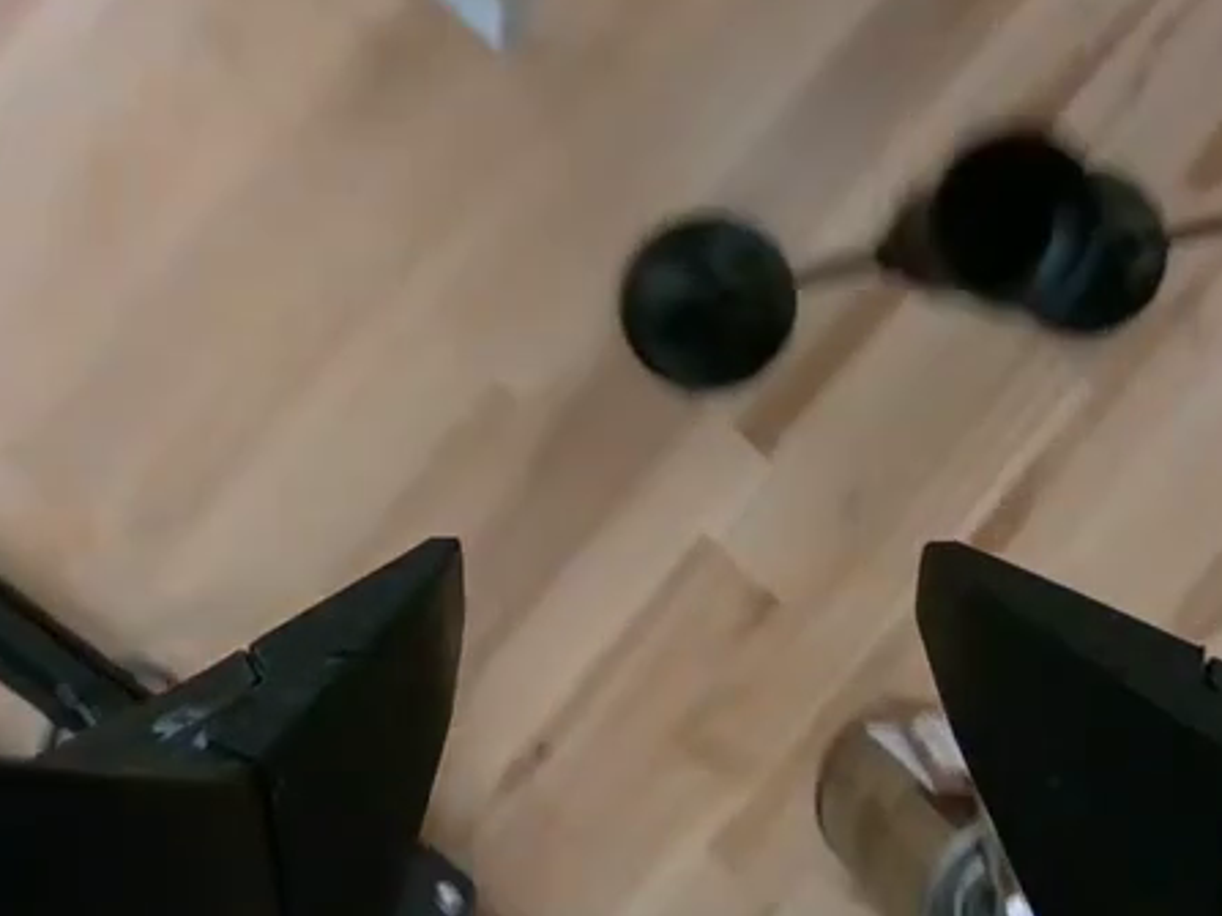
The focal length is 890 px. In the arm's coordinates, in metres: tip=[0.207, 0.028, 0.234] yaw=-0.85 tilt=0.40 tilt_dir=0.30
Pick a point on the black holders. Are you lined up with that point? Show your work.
Black holders: pixel (706, 302)
Where the gripper would land: (532, 494)
Gap right in the image ≈ 0.069 m
Gap up in the image ≈ 0.078 m
Image right, in the arm's axes = (cos(yaw), sin(yaw)) = (cos(-0.85), sin(-0.85)) = (0.660, -0.751)
Image up, in the arm's axes = (-sin(yaw), cos(yaw)) = (0.751, 0.660)
Move = gap right · image right + gap up · image up = 0.069 · (0.660, -0.751) + 0.078 · (0.751, 0.660) = (0.104, 0.000) m
Goal = tip + move = (0.207, 0.028) + (0.104, 0.000) = (0.311, 0.028) m
Length of the move = √(0.104² + 0.000²) = 0.104 m
Lined up (within 0.02 m)? 0.104 ≥ 0.02, so no
